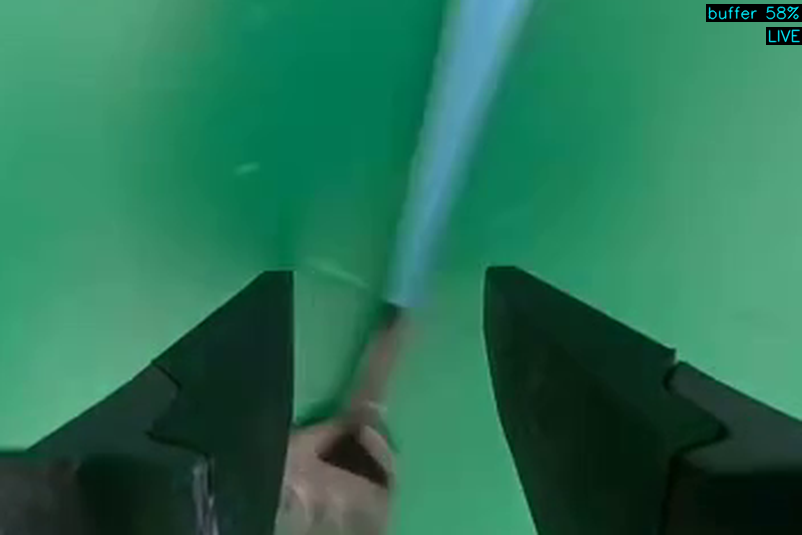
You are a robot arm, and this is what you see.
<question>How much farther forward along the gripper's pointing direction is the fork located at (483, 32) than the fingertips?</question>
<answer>16 millimeters.</answer>
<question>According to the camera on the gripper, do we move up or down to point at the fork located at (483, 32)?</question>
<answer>Up.</answer>
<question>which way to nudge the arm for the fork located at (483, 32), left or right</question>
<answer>Right.</answer>
